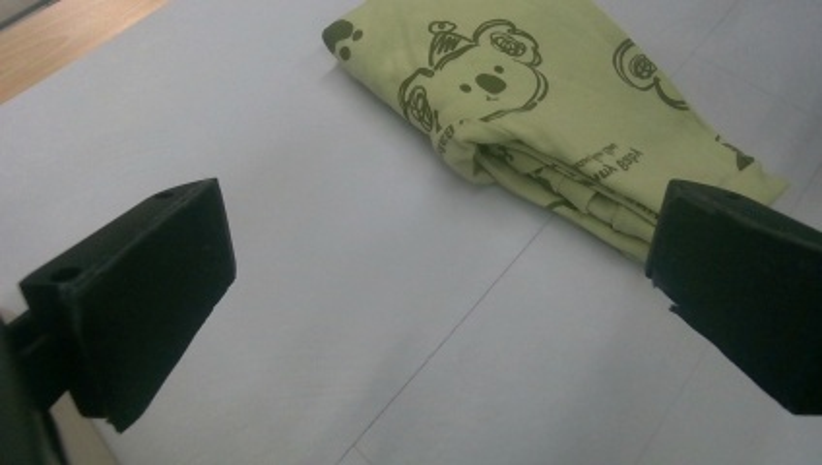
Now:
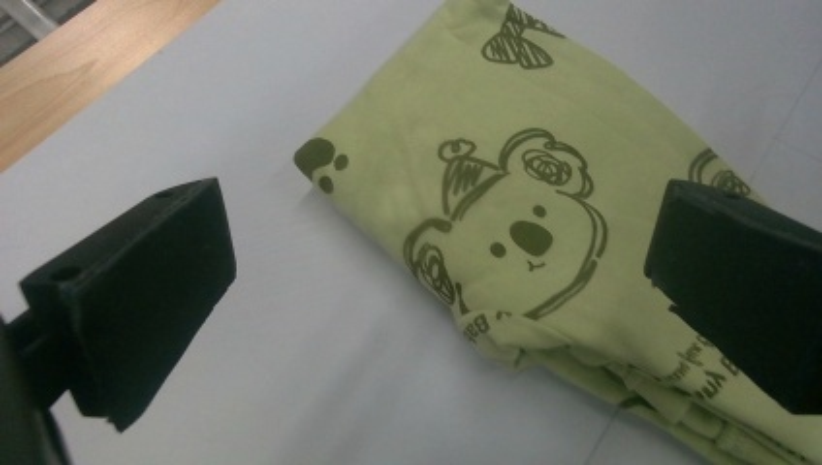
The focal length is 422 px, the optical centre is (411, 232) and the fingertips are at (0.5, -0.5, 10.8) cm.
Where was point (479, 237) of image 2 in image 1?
[453, 80]
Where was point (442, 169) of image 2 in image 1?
[431, 38]
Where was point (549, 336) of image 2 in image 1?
[496, 131]
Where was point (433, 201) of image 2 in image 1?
[422, 58]
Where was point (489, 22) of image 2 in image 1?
out of view
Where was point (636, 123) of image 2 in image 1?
[578, 20]
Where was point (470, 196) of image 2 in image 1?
[448, 56]
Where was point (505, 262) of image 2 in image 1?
[469, 95]
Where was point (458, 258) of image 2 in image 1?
[437, 92]
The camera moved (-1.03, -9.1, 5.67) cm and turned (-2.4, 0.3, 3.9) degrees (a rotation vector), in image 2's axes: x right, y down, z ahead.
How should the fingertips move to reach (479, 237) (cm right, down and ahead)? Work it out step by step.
Same point in image 1: (453, 80)
Lens distortion: small
Corrected for the turn = (453, 80) rotated by (2.4, -0.3, -3.9) degrees = (440, 57)
Disparity in y = 57 - 237 = -180 px
Pixels from centre = 57 - 232 = -175 px
Depth = (focal length * move down - pixels from centre * move ahead) / disparity = (422 * (-9.1) - (-175) * 5.67) / (-180) = (-3840.2 - (-992.25)) / (-180) = -2847.95 / (-180) = 15.8 cm
Right of the camera = (x - centre x) * depth / focal length = (479 - 411) * 15.8 / 422 = 2.5 cm
Down from the camera = (y - centre y) * depth / focal length = (237 - 232) * 15.8 / 422 = 0.2 cm
Offset = (right, down, depth) - fingertips = (2.5, 0.2, 15.8) - (0.5, -0.5, 10.8) = (2.0, 0.7, 5.0) cm
Between the fingers? no
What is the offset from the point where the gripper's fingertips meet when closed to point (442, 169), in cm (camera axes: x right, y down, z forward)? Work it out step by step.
Same point in image 1: (431, 38)
Lens distortion: small
Corrected for the turn = (431, 38) rotated by (2.4, -0.3, -3.9) degrees = (415, 15)
Disparity in y = 15 - 169 = -154 px
Pixels from centre = 15 - 232 = -217 px
Depth = (focal length * move down - pixels from centre * move ahead) / disparity = (422 * (-9.1) - (-217) * 5.67) / (-154) = (-3840.2 - (-1230.39)) / (-154) = -2609.81 / (-154) = 16.9 cm
Right of the camera = (x - centre x) * depth / focal length = (442 - 411) * 16.9 / 422 = 1.2 cm
Down from the camera = (y - centre y) * depth / focal length = (169 - 232) * 16.9 / 422 = -2.5 cm
Offset = (right, down, depth) - fingertips = (1.2, -2.5, 16.9) - (0.5, -0.5, 10.8) = (0.7, -2.0, 6.1) cm
Between the fingers? no
